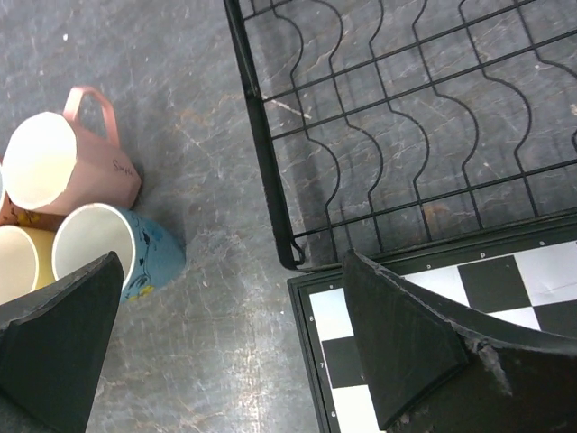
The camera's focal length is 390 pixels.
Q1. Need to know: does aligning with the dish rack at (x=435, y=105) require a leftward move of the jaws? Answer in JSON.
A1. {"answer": false}

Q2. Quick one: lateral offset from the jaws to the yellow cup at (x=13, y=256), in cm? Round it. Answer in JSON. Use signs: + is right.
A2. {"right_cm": -20}

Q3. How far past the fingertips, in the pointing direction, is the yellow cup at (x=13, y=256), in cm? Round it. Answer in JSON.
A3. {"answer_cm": 11}

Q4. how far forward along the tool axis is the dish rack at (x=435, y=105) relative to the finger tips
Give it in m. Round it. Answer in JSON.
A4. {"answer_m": 0.18}

